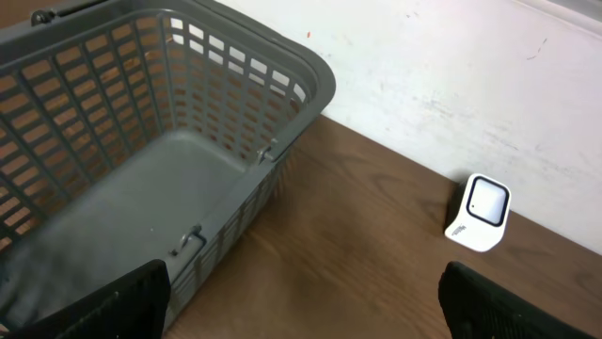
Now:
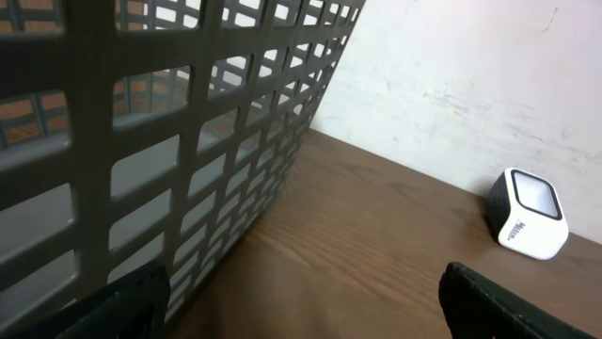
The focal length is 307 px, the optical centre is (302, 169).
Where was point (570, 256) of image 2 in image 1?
[510, 245]
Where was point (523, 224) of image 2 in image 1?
[465, 227]
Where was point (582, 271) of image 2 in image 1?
[512, 261]
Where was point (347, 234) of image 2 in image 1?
[316, 230]
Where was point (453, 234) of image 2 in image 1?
[408, 226]
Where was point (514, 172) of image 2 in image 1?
[477, 179]
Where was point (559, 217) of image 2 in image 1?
[498, 224]
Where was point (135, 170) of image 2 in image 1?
[171, 188]
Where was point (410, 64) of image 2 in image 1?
[402, 71]
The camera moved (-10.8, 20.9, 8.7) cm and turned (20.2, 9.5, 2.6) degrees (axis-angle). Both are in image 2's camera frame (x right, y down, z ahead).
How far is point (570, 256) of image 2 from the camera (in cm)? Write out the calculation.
In image 1: (510, 245)
Lens distortion: small
Corrected for the turn = (510, 245) rotated by (-20.2, -9.5, -2.6) degrees = (473, 352)
Disparity in x = 473 - 570 = -97 px
Pixels from centre = 473 - 302 = 171 px
Depth = (focal length * move right - pixels from centre * move ahead) / disparity = (307 * (-10.8) - 171 * 8.7) / (-97) = (-3315.6 - 1487.7) / (-97) = -4803.3 / (-97) = 49.5 cm
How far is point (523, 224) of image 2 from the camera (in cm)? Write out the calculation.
In image 1: (465, 227)
Lens distortion: small
Corrected for the turn = (465, 227) rotated by (-20.2, -9.5, -2.6) degrees = (426, 336)
Disparity in y = 336 - 224 = 112 px
Pixels from centre = 336 - 169 = 167 px
Depth = (focal length * move down - pixels from centre * move ahead) / disparity = (307 * 20.9 - 167 * 8.7) / 112 = (6416.3 - 1452.9) / 112 = 4963.4 / 112 = 44.3 cm
